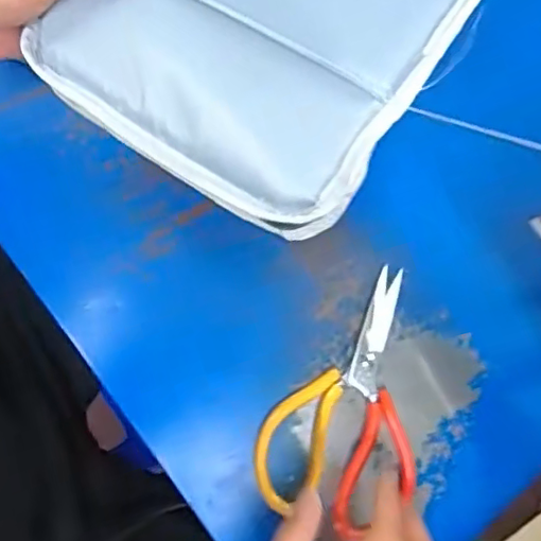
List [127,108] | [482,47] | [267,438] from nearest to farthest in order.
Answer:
1. [127,108]
2. [267,438]
3. [482,47]

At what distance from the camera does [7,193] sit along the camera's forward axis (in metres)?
0.493

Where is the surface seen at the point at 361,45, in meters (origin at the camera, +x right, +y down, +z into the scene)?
(0.049, -0.122, 0.320)

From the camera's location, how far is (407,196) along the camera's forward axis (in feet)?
2.289

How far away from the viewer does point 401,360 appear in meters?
0.737

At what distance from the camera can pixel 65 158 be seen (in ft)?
1.625

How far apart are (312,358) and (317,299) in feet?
0.148

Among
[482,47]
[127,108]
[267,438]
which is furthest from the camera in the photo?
[482,47]

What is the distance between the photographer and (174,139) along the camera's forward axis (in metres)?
0.338

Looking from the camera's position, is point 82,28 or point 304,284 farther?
point 304,284

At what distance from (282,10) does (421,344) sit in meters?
0.493

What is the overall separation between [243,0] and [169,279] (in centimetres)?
24.2

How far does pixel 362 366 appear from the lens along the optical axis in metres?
0.490

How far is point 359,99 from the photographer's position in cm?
31.4

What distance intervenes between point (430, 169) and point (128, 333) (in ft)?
1.244

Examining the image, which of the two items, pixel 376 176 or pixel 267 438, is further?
pixel 376 176

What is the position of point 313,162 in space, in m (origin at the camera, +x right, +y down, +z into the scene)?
(0.022, -0.057, 0.314)

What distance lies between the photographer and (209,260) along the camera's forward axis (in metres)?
0.500

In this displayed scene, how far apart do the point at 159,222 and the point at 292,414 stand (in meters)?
0.183

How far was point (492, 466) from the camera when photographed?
0.680 m

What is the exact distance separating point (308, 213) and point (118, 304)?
0.242 meters

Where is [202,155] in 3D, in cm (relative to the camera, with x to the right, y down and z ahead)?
(-3.8, -6.5, 33.2)

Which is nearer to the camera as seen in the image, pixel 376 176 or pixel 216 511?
pixel 216 511
